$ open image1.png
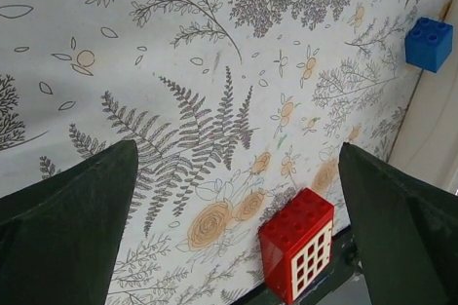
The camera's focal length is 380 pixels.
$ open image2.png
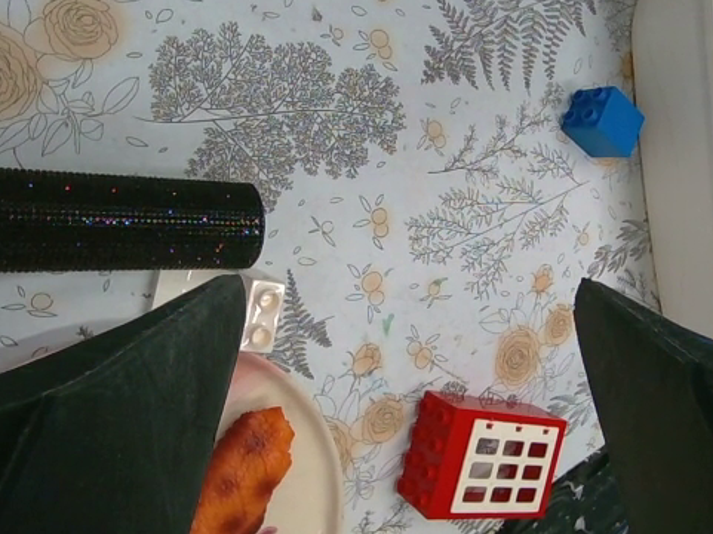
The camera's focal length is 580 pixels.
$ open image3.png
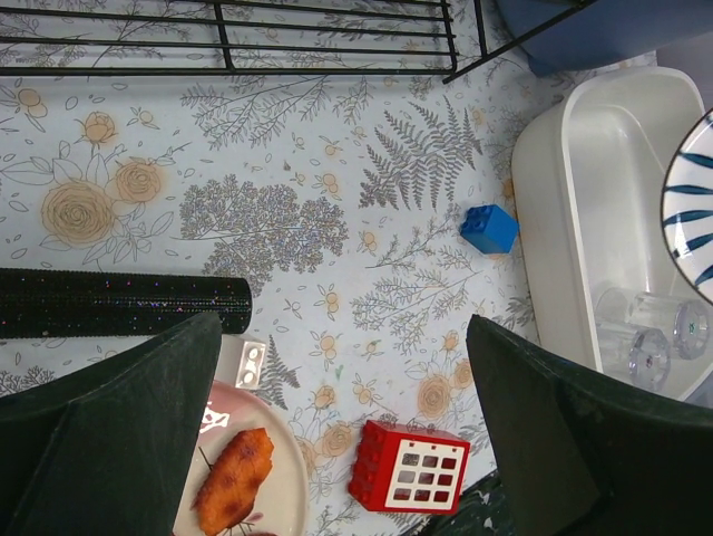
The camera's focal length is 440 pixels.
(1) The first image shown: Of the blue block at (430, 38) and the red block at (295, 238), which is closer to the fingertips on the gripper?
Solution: The red block.
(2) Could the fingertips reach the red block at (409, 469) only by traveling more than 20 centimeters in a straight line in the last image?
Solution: Yes.
